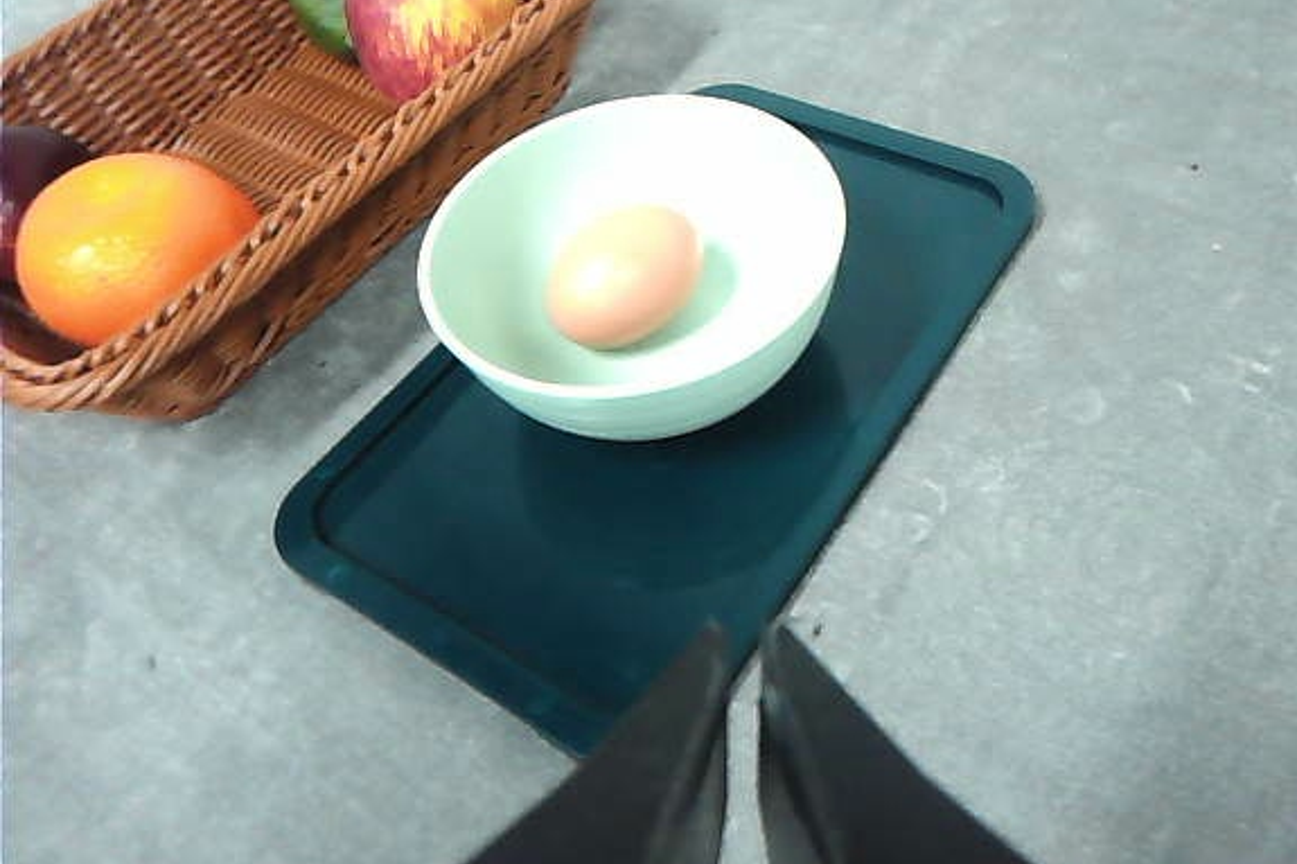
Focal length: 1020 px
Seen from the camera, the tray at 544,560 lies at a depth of 317 millimetres.
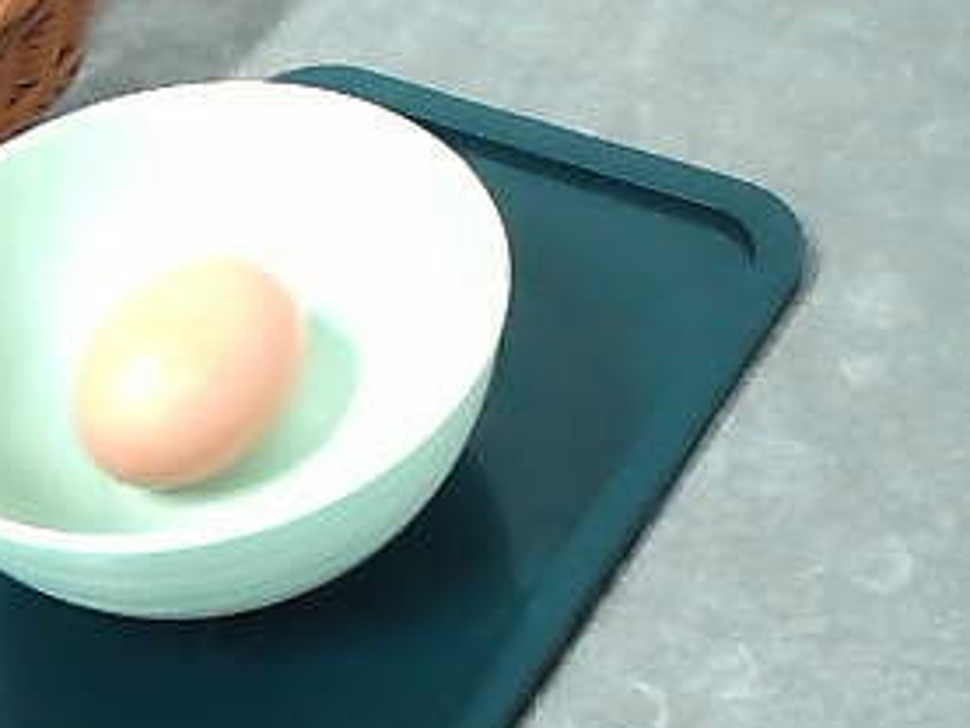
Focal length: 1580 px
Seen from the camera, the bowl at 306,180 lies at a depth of 356 millimetres.
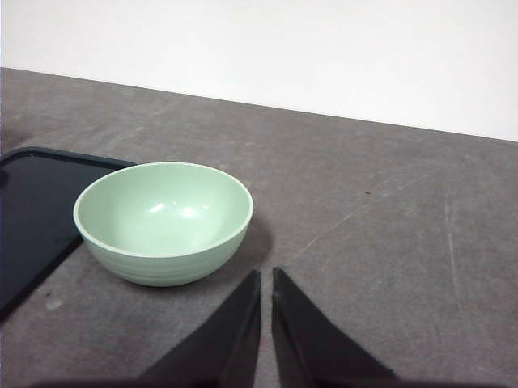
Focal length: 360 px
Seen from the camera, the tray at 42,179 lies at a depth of 399 millimetres.
